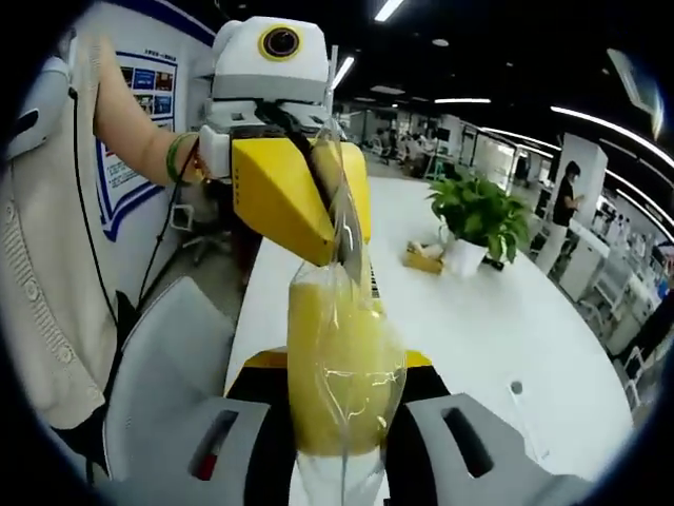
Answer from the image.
the spot at pixel column 157, row 220 depth value (m): 1.44
the spot at pixel column 390, row 306 depth value (m): 0.53
the spot at pixel column 250, row 135 depth value (m): 0.08
the spot at pixel column 256, row 89 depth value (m): 0.11
the spot at pixel column 518, row 174 depth value (m): 3.90
